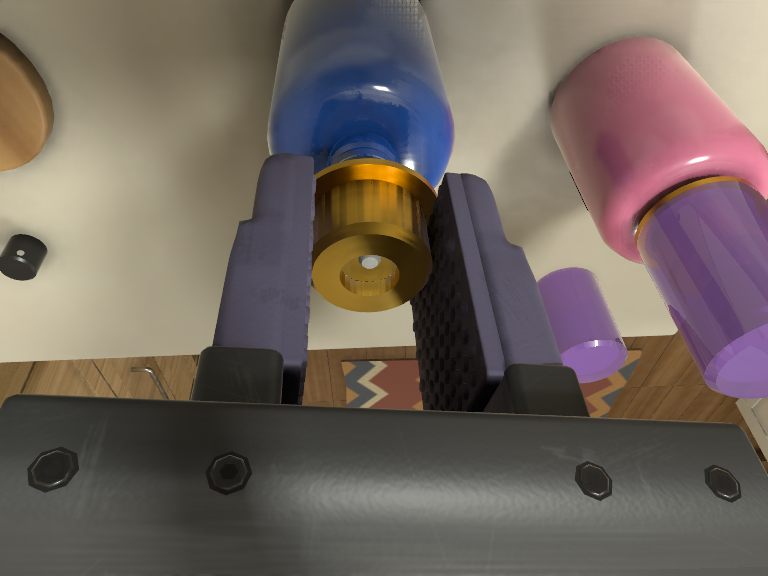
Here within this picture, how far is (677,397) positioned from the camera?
2096 mm

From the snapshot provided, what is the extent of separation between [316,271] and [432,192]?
3.2 cm

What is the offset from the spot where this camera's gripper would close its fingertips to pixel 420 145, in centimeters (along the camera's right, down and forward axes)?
(1.4, -2.4, 1.5)

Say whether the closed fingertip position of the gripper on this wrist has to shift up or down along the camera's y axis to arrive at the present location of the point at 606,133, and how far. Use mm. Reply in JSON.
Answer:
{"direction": "up", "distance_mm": 36}

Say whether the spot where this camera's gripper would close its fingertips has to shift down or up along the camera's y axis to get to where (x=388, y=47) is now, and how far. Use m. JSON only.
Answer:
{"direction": "up", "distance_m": 0.047}

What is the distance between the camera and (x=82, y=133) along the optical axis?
21.5cm

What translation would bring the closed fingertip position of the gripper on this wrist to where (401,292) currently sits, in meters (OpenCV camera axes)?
(0.008, 0.015, -0.005)

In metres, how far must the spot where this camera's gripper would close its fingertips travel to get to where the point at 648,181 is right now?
0.088

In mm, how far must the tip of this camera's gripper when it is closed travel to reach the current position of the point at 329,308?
175

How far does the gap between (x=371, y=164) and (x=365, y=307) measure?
0.033m

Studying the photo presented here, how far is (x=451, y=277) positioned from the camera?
0.108m

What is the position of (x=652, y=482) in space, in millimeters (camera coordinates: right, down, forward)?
(33, 24, 69)

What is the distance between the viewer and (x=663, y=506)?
0.219 ft

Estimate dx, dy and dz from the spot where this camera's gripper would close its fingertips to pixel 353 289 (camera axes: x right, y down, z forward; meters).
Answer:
(-0.003, 0.014, -0.005)

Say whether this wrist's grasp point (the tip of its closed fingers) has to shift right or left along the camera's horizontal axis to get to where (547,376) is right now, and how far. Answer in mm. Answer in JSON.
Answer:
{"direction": "right", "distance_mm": 29}

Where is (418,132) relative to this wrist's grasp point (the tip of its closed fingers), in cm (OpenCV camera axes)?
(1.3, -2.6, 1.3)

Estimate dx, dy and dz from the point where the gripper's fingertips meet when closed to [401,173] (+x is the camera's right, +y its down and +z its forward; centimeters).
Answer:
(0.8, -1.1, -1.0)

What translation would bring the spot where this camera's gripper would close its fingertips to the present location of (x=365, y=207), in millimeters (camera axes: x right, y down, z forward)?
(0, -3, -16)

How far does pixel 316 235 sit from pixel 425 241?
2.3 cm

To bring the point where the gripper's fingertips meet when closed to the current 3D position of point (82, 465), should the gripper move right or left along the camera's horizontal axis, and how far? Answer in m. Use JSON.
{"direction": "left", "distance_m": 0.028}
